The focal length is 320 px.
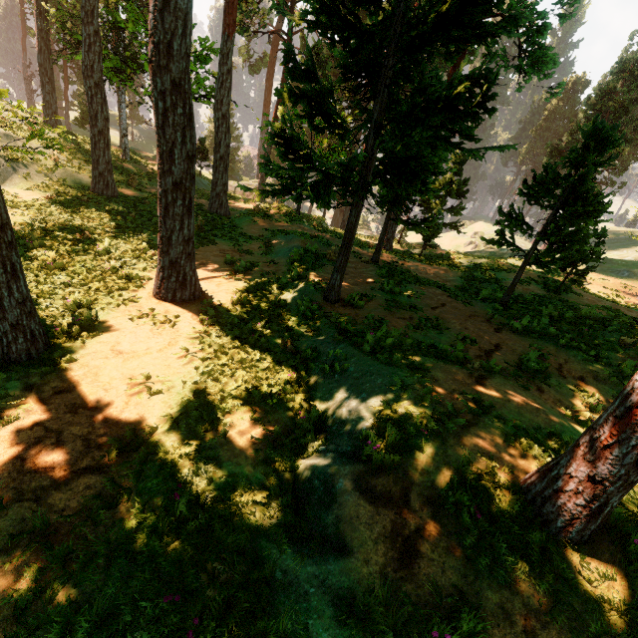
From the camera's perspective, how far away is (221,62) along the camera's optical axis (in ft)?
55.8

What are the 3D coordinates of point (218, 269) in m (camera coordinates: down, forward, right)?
(-1.94, 12.55, -3.94)

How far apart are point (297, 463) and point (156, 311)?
6.21 metres

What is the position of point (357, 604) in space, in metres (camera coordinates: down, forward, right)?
(3.18, 3.55, 0.43)

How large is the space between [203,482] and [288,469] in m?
1.33

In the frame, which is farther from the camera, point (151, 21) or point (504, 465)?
point (151, 21)

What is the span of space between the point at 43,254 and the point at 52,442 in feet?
27.3

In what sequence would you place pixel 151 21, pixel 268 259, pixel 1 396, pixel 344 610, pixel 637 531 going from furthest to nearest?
pixel 268 259 > pixel 151 21 > pixel 1 396 > pixel 637 531 > pixel 344 610

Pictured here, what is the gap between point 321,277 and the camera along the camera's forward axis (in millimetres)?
12805

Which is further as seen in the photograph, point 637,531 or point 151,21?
point 151,21

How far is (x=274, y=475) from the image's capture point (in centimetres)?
517

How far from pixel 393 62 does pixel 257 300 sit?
287 inches

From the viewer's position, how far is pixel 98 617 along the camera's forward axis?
3.33 metres

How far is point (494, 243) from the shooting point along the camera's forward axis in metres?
12.9

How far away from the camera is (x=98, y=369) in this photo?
6.69 meters

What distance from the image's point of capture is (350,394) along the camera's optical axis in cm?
661

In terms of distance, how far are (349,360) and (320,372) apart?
754 mm

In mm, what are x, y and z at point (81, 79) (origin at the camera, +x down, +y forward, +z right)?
(-31707, 42188, -31443)

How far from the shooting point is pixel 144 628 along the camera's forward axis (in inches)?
130

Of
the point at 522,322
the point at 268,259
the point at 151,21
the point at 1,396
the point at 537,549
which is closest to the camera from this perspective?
the point at 537,549

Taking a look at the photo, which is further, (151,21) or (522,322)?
(522,322)

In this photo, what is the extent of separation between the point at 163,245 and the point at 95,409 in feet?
16.1

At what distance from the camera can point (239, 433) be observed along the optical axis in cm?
581
